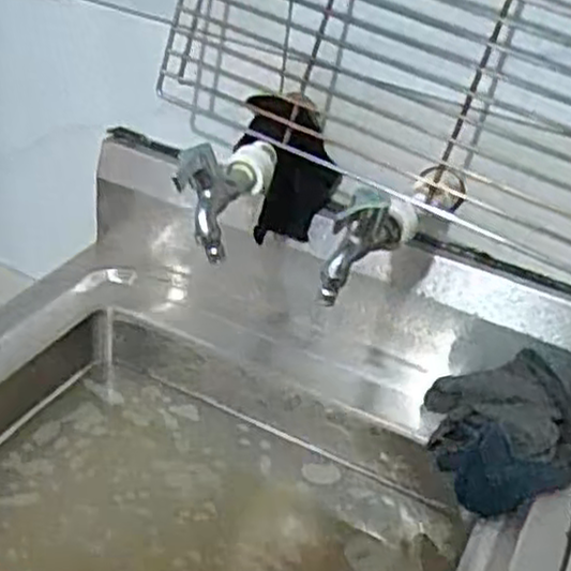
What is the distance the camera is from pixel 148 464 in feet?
2.78

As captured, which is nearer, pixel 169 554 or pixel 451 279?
pixel 169 554

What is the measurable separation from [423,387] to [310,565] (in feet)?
0.76

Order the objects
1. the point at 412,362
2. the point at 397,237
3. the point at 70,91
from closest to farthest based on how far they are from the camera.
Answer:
the point at 397,237 → the point at 412,362 → the point at 70,91

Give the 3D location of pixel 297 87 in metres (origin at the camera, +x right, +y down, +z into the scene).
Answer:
(0.012, -0.196, 0.813)

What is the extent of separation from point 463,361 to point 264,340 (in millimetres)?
220

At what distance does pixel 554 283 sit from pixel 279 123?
1.034 ft

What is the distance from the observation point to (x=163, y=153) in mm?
952

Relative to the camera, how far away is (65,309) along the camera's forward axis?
3.124 ft

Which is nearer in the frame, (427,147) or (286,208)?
(427,147)

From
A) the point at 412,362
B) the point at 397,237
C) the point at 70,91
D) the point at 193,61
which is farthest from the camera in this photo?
the point at 70,91

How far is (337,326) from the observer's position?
0.93 metres

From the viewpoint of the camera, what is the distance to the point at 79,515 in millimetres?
784

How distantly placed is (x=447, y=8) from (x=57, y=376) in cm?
59.0

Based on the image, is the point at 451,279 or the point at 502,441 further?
the point at 451,279

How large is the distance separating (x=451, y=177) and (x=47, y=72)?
565 mm

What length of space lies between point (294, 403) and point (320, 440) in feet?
0.16

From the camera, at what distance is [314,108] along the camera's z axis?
808 millimetres

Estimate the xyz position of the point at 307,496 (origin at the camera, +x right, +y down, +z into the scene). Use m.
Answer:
(0.023, 0.220, 0.851)

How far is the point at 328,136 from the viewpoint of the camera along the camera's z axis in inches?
31.67

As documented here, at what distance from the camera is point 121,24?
90.3 centimetres

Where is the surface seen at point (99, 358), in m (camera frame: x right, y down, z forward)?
(-0.221, 0.087, 0.964)

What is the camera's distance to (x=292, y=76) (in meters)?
0.81
